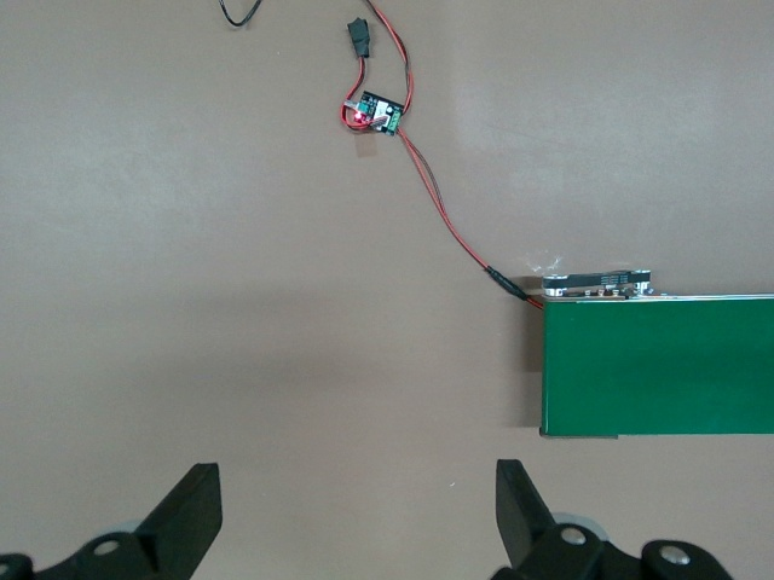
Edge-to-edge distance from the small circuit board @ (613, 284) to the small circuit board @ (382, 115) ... 22.6 cm
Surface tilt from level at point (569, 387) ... 3 deg
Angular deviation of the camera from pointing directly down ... 10 deg
